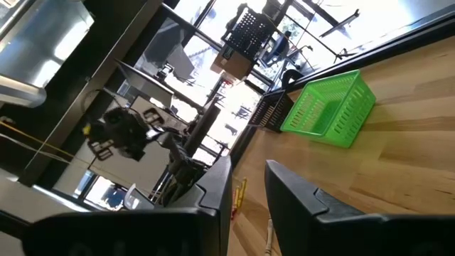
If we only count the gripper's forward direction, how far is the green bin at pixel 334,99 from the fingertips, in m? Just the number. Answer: 0.329
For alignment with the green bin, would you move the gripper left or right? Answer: right
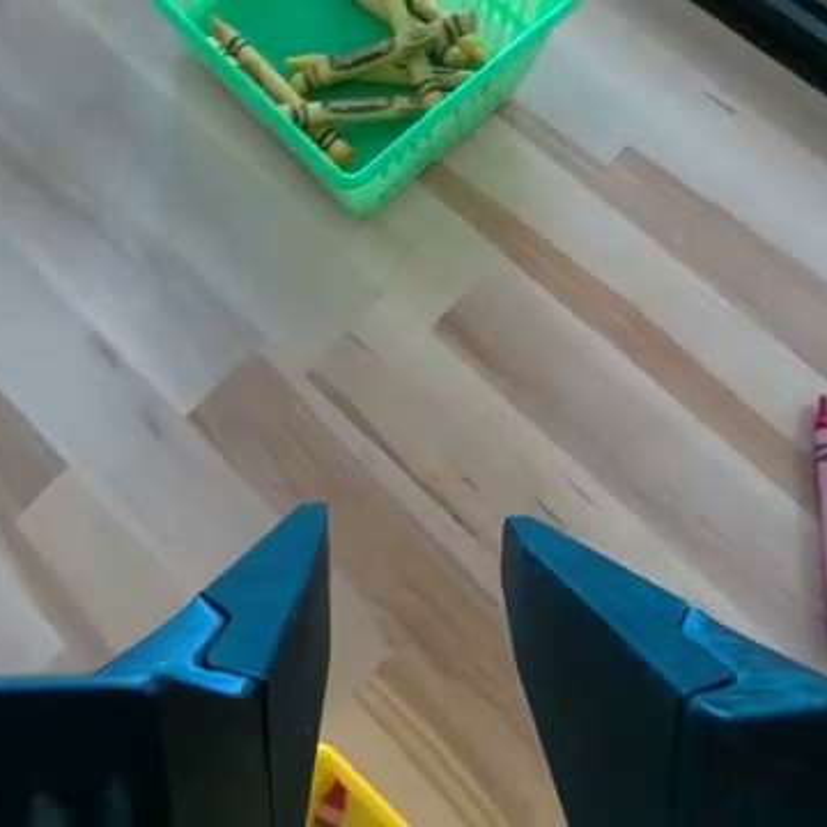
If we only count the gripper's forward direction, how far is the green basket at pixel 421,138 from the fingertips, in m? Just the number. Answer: 0.189
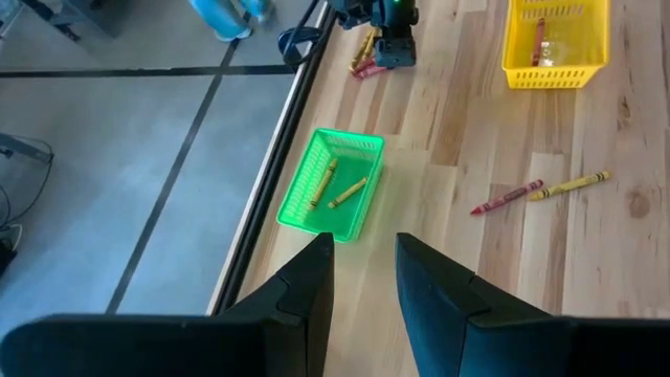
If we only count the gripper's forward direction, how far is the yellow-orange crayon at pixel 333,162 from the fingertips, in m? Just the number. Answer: 0.412
